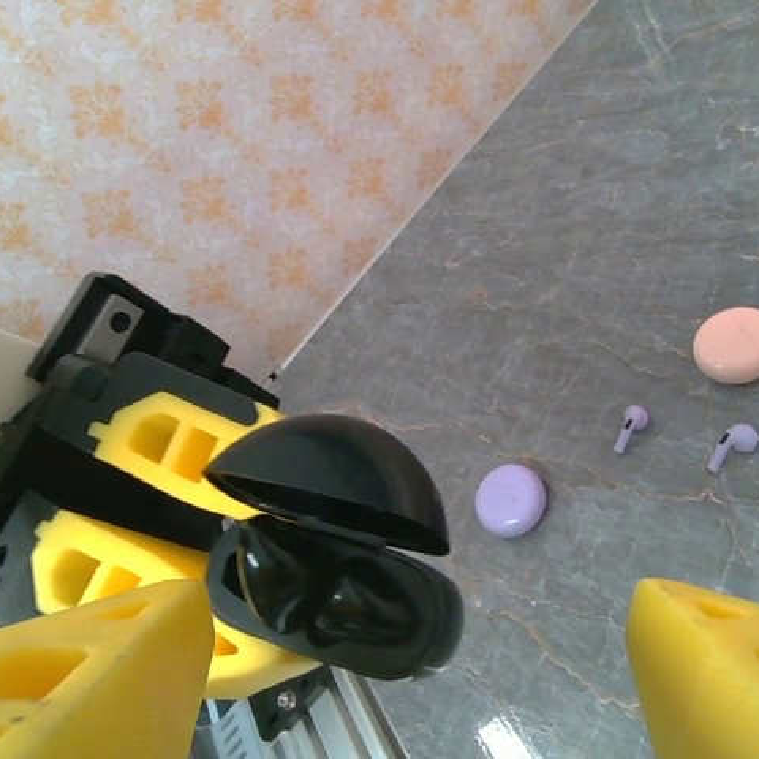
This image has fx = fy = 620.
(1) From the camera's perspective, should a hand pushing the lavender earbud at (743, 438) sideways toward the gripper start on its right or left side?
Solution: Right.
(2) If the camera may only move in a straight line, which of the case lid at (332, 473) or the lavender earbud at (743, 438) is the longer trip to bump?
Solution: The lavender earbud.
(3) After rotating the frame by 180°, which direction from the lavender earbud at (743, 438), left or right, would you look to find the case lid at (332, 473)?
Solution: Right.
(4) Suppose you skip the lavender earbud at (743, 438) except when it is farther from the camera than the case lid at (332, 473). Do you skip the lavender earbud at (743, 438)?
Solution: No.
